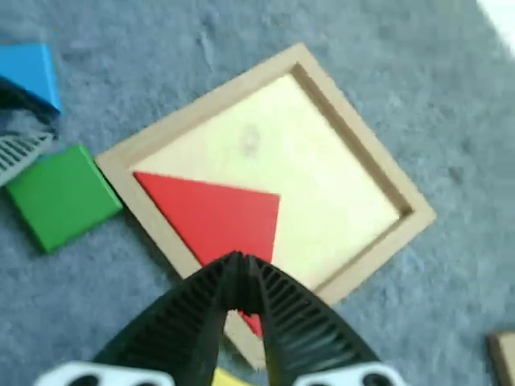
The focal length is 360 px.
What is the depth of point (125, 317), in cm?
15.6
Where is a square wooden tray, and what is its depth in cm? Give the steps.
Location: (326, 162)
Edges: (197, 99), (346, 294)
Apparent size = √((346 − 197)² + (294 − 99)²) = 245 px
Physical size ≈ 11.5 cm
Depth = focal length × physical size / apparent size = 360 × 11.5 / 245 = 16.9 cm
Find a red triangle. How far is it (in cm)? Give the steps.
Location: (219, 220)
Edges: (195, 256), (208, 183)
Apparent size = √((208 − 195)² + (256 − 183)²) = 74 px
Physical size ≈ 3.3 cm
Depth = focal length × physical size / apparent size = 360 × 3.3 / 74 = 16.1 cm
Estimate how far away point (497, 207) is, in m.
0.202
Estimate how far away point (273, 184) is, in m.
0.175
